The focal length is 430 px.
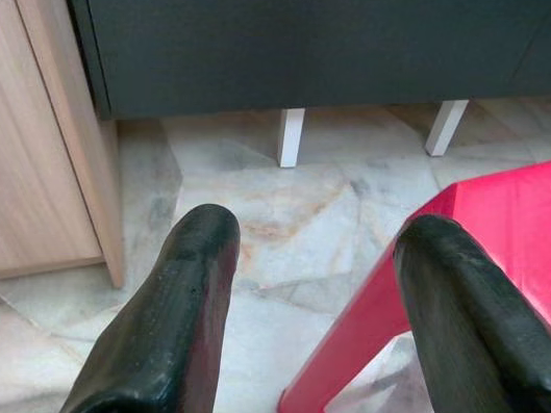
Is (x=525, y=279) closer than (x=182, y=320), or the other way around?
(x=182, y=320)

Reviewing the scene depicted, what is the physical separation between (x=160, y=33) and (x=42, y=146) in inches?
9.34

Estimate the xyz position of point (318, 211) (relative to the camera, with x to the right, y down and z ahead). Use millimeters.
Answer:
(93, 11, 916)

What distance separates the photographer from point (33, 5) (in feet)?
1.31

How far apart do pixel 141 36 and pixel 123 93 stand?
9.5 cm

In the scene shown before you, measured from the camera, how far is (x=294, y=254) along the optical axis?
32.43 inches

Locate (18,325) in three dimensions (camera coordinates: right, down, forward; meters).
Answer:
(-0.404, 0.187, 0.672)

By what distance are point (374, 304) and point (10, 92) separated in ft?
1.39

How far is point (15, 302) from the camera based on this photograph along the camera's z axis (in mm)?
698

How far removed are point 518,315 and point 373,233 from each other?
33.15 inches

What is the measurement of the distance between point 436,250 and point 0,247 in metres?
0.66

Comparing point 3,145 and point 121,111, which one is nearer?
point 3,145

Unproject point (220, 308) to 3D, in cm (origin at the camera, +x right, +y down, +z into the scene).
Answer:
(-1.1, 2.0, 8.4)

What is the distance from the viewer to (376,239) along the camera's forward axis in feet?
2.86

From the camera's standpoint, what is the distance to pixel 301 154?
41.34 inches

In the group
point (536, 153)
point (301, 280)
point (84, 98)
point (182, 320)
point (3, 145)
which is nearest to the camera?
point (182, 320)

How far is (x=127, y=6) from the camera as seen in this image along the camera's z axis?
583 mm

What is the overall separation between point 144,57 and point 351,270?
1.683 ft

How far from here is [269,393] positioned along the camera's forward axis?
0.63 m

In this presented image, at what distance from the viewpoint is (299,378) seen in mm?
530

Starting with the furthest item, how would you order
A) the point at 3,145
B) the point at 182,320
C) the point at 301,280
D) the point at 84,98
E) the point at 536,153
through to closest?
the point at 536,153
the point at 301,280
the point at 84,98
the point at 3,145
the point at 182,320

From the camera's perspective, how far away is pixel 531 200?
29.7 cm
